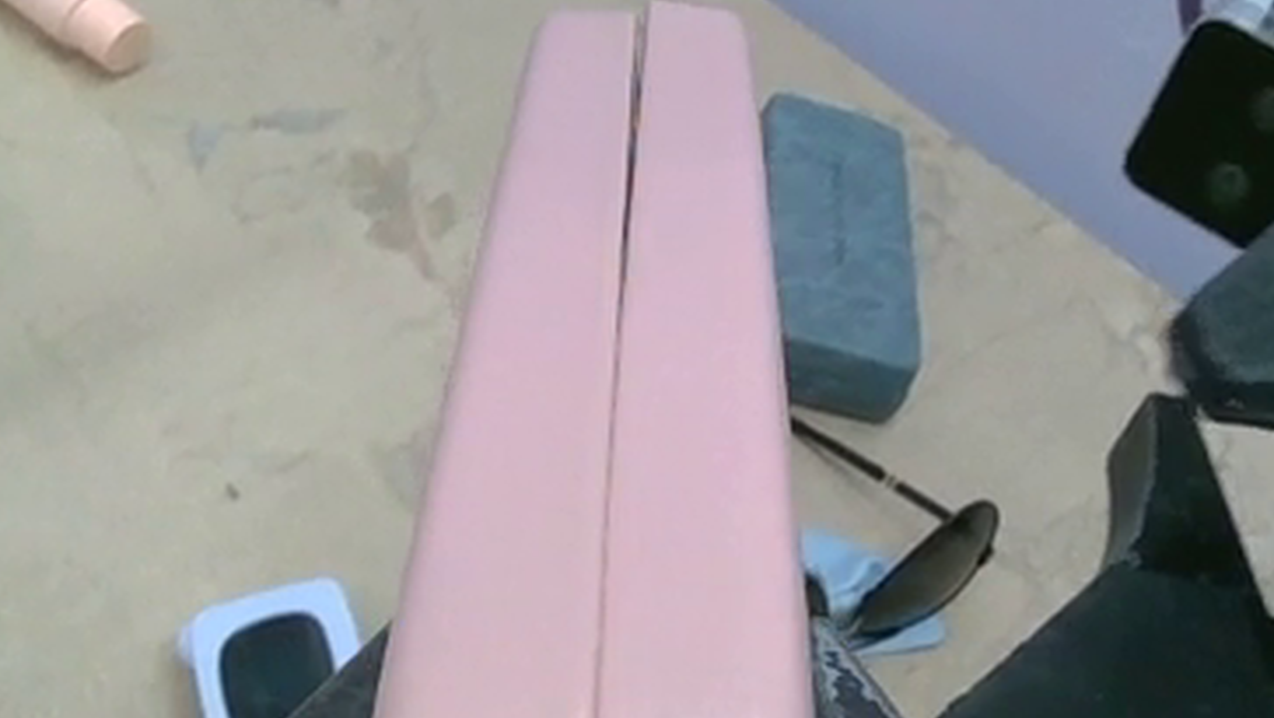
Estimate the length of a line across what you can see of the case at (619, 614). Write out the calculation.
Real size ≈ 2.7 cm
Opposite edges: (400, 614), (803, 614)
Size in pixels = 803 - 400 = 403 px
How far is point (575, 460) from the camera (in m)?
0.115
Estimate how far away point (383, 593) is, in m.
0.483
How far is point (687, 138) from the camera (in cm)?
16.4
